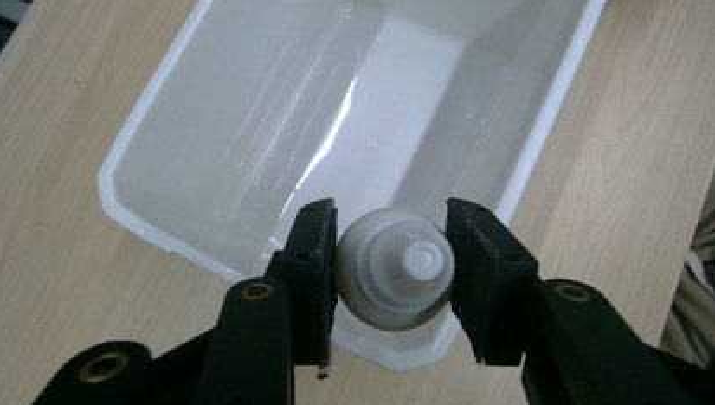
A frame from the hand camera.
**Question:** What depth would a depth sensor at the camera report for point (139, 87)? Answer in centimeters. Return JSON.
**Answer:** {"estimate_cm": 33.4}

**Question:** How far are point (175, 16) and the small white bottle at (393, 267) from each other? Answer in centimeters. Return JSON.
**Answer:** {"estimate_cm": 36.8}

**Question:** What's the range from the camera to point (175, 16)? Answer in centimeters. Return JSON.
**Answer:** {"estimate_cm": 34.4}

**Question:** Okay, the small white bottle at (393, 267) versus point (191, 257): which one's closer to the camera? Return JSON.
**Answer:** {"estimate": "small white bottle at (393, 267)"}

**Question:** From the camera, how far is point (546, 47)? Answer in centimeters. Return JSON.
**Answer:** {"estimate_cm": 22.9}

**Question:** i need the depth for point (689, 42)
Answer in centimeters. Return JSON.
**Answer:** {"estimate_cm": 29.6}

